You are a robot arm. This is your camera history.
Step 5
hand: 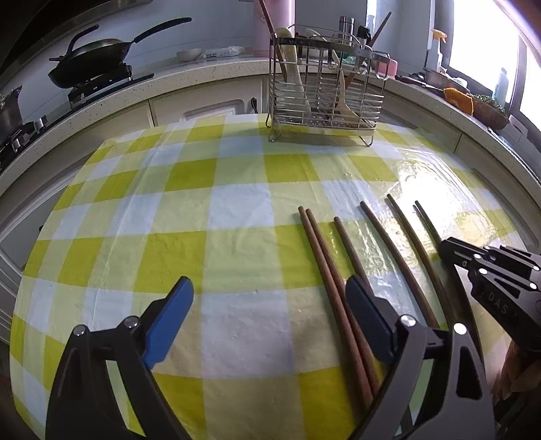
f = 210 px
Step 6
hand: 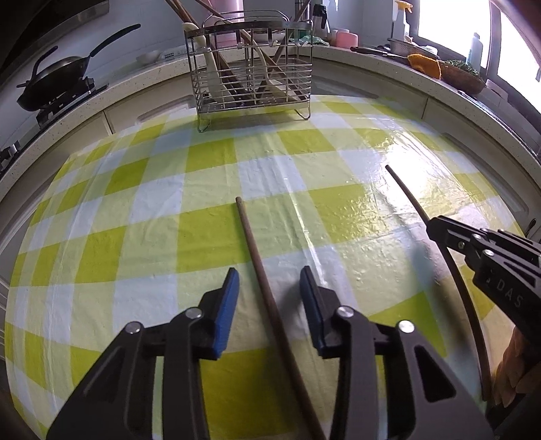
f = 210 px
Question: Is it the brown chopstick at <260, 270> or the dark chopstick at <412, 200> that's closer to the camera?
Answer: the brown chopstick

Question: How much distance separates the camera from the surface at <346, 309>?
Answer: 7.9 cm

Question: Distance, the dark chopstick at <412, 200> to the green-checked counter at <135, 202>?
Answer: 27.9 cm

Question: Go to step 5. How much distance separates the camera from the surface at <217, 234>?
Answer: 16.8 cm

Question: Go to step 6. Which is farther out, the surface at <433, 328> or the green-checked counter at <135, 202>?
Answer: the green-checked counter at <135, 202>

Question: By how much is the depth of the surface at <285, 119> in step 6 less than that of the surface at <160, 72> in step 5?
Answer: 12.4 cm

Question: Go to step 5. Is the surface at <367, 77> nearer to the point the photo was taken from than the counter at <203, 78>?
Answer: yep

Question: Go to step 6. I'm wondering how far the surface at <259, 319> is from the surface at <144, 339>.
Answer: 7.0 cm

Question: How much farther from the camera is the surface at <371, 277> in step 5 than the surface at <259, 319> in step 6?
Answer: 2.7 cm

